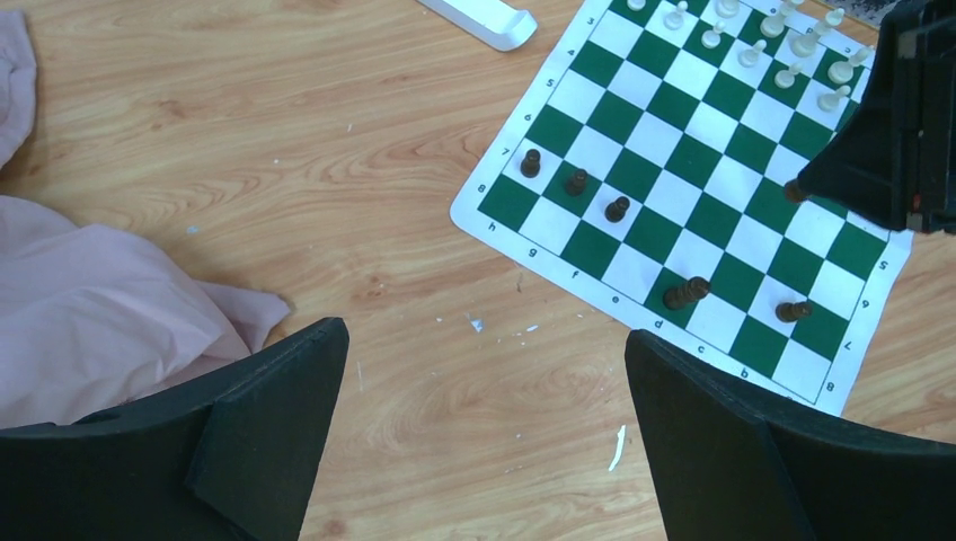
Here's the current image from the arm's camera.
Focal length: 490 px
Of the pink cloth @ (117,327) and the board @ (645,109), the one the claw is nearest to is the pink cloth.
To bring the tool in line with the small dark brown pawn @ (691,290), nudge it right.
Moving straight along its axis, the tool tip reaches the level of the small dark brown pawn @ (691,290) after 5 in.
